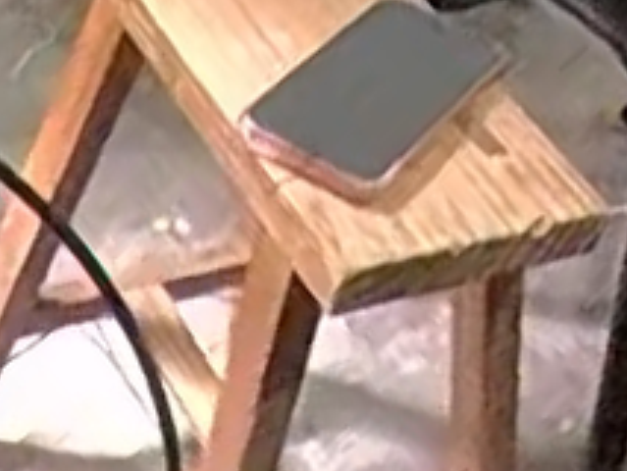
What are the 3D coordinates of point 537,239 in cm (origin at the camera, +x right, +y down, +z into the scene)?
(11.1, 0.3, 85.6)

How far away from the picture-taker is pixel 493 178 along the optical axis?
894 mm

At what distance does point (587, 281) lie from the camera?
5.290 feet

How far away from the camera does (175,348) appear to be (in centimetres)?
121.5

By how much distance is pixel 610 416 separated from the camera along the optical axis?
52.36 inches

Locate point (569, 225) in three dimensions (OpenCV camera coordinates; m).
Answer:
(0.132, -0.005, 0.889)

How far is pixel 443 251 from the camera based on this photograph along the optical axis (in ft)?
2.777

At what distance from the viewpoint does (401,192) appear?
0.861 metres

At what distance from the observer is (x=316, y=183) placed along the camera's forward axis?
845 mm

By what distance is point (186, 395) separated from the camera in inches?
47.20

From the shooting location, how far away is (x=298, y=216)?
33.22 inches
